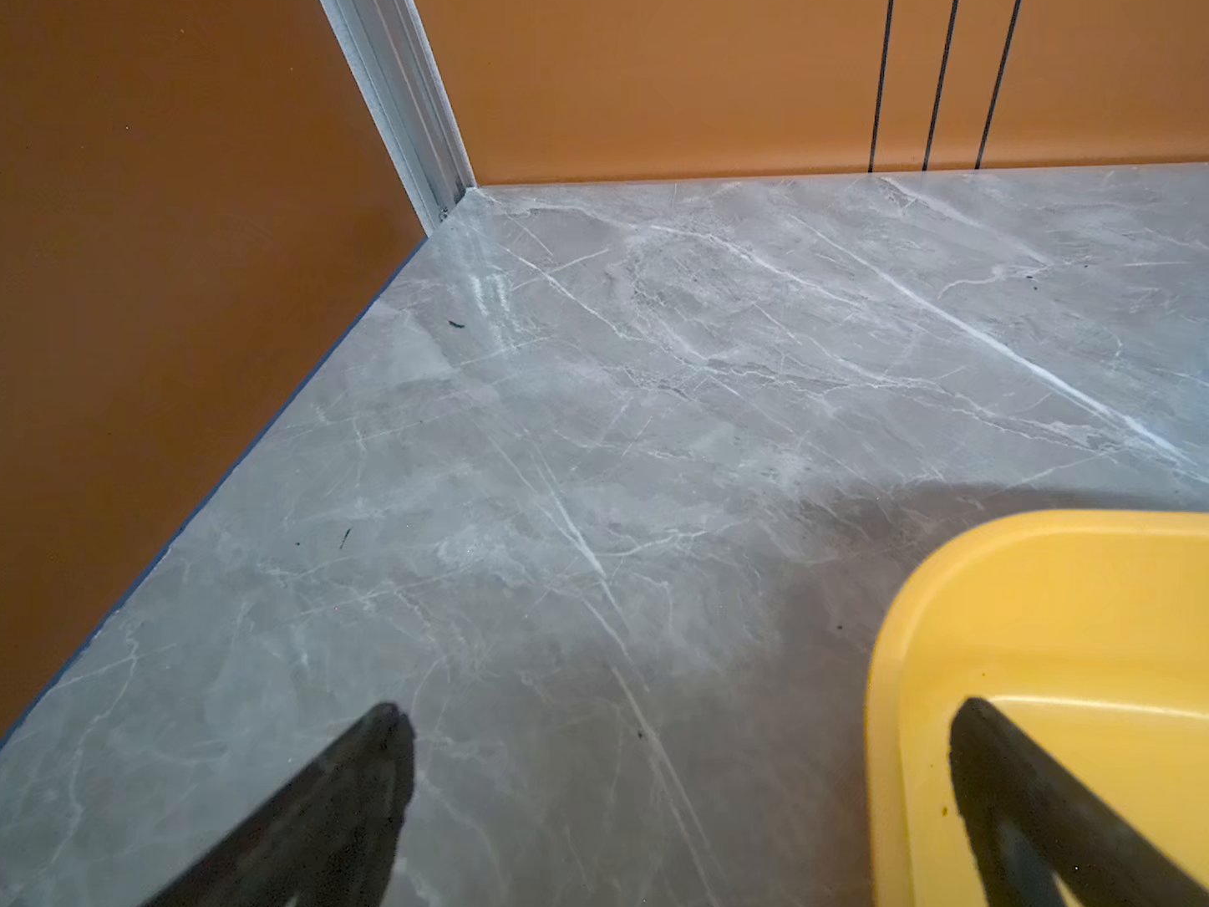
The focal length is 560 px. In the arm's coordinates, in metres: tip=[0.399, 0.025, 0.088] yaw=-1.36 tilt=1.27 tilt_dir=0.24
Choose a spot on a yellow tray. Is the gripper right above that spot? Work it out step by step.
Yellow tray: at (1200, 583)
Going straight down, the gripper lands at: (707, 845)
Error right in the picture ≈ 0.115 m
Error up in the picture ≈ 0.031 m
Picture right, in the arm's axes = (cos(yaw), sin(yaw)) = (cos(-1.36), sin(-1.36)) = (0.209, -0.978)
Picture up, in the arm's axes = (-sin(yaw), cos(yaw)) = (0.978, 0.209)
Move = error right * picture right + error up * picture up = 0.115 * (0.209, -0.978) + 0.031 * (0.978, 0.209) = (0.054, -0.106) m
Target = tip + move = (0.399, 0.025) + (0.054, -0.106) = (0.453, -0.081) m
Distance to move = sqrt(0.054^2 + (-0.106)^2) = 0.119 m
Lined up (within 0.02 m)? 0.119 >= 0.02, so no
